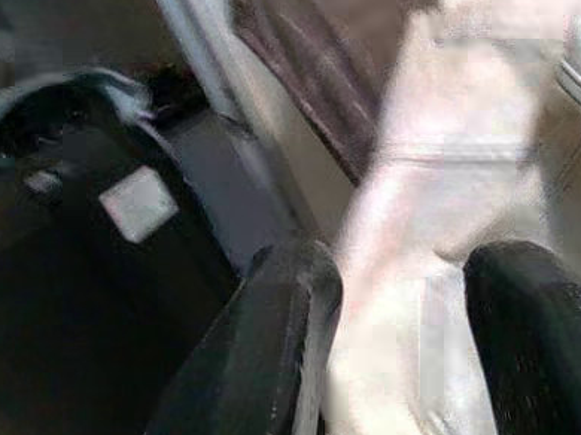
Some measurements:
Operator: Which is nearer in depth, pixel [511, 182] or pixel [230, 334]?
Robot: It's pixel [230, 334].
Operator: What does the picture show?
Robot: A blurry close view of a gripper's two dark fingers over a pale, seamed piece of fabric, with a black item bearing a white patch on the left.
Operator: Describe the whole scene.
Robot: Two dark gripper fingers reach in from the bottom, with pale, creased fabric running up between and beyond them. On the left is a large black item with a whitish square patch, and dark brown material lies near the top. The image is blurry and tilted.
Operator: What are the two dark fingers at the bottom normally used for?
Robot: They are used for grasping and holding objects.
Operator: Is the point at [364, 12] more distant from the camera than 90 cm?
Robot: No
